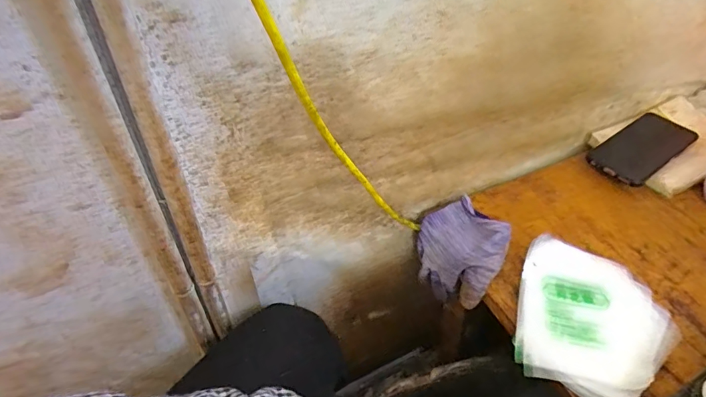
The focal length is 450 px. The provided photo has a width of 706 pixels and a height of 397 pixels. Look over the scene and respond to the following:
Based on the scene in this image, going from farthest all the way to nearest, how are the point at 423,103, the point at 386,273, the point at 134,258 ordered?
the point at 386,273 → the point at 423,103 → the point at 134,258

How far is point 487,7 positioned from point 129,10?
0.30 m

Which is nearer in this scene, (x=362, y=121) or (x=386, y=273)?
(x=362, y=121)

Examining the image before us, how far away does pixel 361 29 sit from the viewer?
37.6cm

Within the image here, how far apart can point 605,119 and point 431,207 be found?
1.015ft

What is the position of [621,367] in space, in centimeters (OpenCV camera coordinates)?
(24.8, 15.6, 41.8)

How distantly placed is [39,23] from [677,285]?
0.63 meters

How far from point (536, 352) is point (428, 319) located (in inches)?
13.27

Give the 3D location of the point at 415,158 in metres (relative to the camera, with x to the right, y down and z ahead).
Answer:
(0.072, -0.046, 0.521)

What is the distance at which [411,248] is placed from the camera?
634 mm

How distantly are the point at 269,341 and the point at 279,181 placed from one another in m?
0.20

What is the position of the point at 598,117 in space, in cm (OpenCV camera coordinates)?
(36.0, -11.8, 66.3)

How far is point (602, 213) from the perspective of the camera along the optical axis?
22.88 inches

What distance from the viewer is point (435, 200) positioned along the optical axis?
593mm

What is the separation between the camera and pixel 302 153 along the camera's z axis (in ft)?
1.44

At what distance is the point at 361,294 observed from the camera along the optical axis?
66.3 cm

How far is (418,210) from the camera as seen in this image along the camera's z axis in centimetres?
59.2

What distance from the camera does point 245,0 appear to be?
0.32 metres

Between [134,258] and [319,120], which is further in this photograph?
[134,258]

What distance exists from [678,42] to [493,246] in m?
0.41

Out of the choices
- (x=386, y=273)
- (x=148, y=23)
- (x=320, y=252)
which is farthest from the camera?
(x=386, y=273)

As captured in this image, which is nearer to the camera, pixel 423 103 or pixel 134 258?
pixel 134 258

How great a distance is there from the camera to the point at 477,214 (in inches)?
21.90
